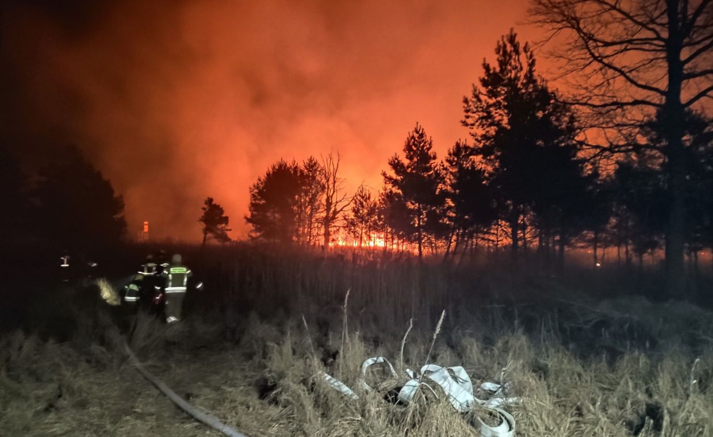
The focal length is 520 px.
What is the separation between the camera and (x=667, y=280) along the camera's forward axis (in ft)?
47.5

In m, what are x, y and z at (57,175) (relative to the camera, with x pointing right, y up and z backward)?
(-24.44, 3.50, -42.41)

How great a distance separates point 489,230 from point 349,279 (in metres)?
13.3

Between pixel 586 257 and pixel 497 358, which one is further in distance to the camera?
pixel 586 257

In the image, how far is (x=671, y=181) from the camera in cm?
1362

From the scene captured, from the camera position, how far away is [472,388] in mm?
5664

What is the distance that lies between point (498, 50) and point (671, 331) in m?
16.3

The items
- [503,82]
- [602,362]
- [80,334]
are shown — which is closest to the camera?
[602,362]

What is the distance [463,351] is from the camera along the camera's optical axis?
25.5 feet

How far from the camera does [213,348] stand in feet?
28.3

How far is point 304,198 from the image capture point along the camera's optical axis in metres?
34.3

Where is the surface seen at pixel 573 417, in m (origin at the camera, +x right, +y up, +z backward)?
(2.00, -1.84, -4.78)

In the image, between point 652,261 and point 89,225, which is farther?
point 89,225

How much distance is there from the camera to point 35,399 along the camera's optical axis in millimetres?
5527

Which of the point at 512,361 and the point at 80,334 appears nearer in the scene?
the point at 512,361

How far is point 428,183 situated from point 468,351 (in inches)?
845

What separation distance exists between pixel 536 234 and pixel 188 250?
17.7 m

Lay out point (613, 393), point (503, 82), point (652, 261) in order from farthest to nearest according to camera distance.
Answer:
1. point (652, 261)
2. point (503, 82)
3. point (613, 393)

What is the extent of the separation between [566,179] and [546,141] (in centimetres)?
426

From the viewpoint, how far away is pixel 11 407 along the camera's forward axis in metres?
5.12

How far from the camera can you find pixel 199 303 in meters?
13.0

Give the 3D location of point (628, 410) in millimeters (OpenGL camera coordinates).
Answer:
(2684, -1900, -5121)

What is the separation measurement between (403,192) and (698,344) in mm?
21060
